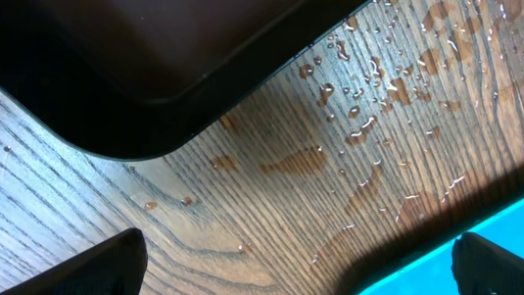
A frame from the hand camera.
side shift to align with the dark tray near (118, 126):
left: 61 millimetres
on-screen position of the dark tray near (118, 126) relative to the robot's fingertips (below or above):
above
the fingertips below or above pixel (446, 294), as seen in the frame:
above
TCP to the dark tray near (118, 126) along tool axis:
27 millimetres
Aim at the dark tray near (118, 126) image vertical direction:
up
